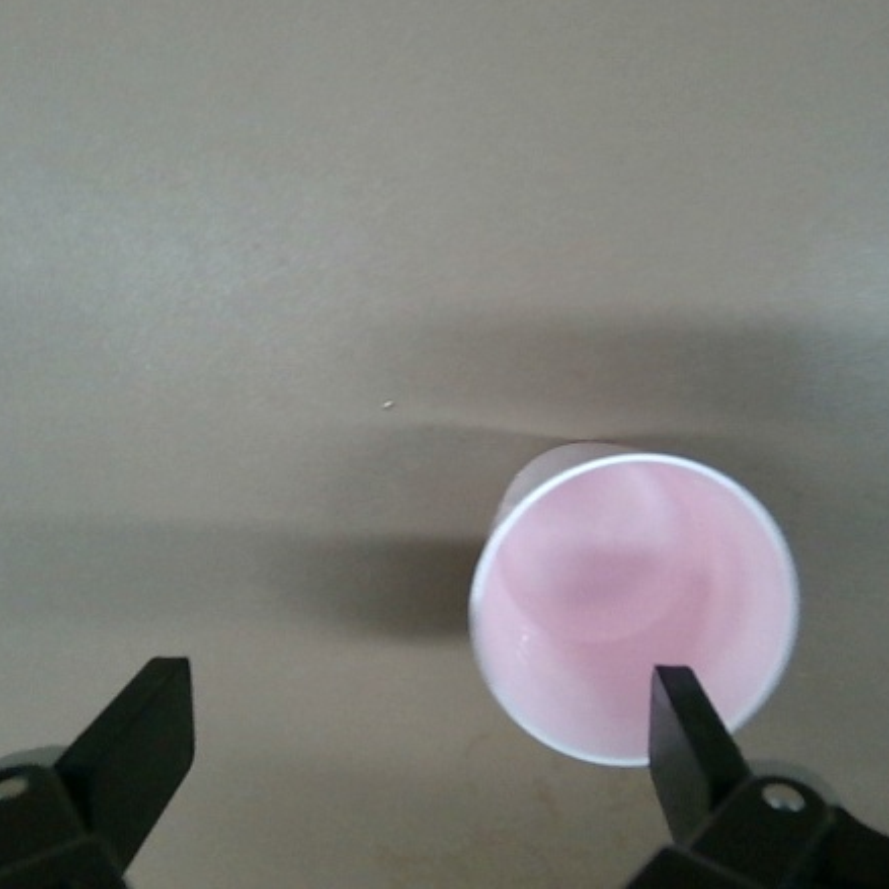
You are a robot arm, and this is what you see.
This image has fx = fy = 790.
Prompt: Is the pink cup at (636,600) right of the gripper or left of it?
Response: Right, I think.

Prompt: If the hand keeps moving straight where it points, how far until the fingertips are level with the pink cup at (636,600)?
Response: 100 millimeters in the pointing direction.

